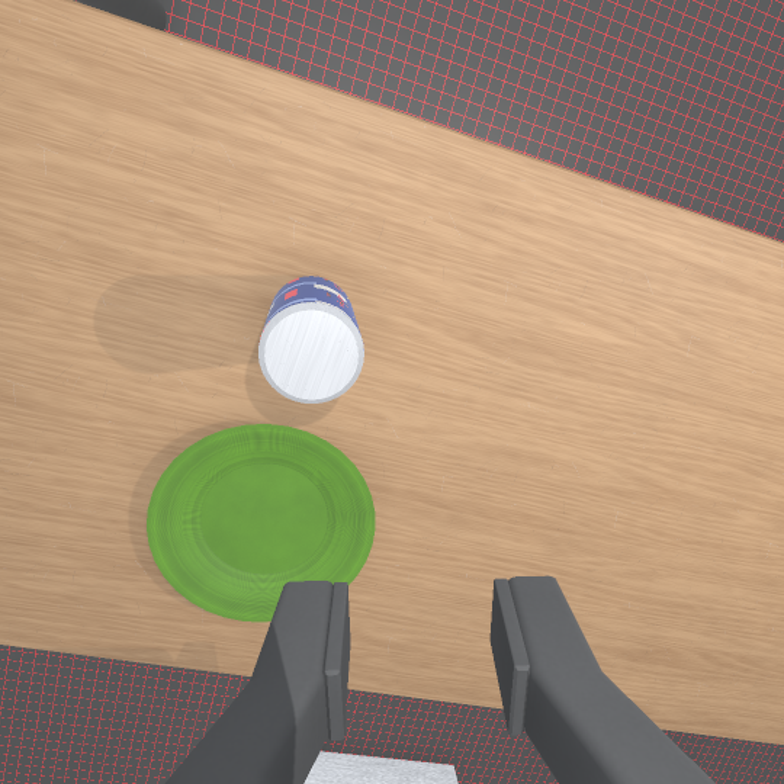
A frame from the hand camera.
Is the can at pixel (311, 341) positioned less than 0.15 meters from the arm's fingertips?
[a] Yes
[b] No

b

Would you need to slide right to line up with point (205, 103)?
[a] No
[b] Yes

a

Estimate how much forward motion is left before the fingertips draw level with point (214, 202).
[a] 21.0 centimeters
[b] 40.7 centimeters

b

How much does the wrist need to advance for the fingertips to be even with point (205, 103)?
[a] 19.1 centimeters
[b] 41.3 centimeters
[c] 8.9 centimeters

b

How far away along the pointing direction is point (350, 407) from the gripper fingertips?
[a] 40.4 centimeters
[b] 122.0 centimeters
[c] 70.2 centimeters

a

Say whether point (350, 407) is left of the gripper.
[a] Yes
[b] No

a

